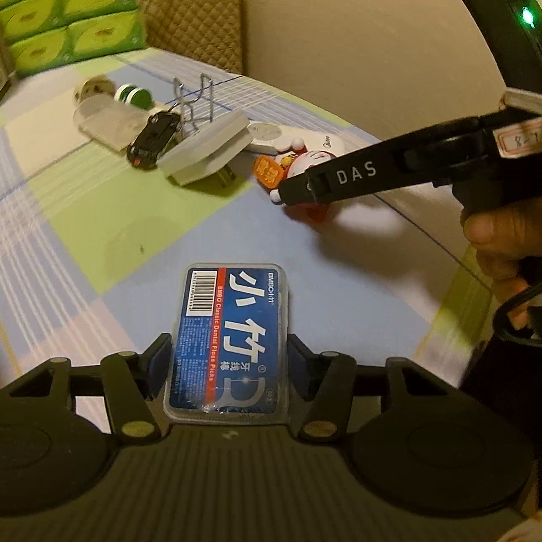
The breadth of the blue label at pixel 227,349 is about 4.7 cm.
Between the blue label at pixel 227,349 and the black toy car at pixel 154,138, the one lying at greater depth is the black toy car.
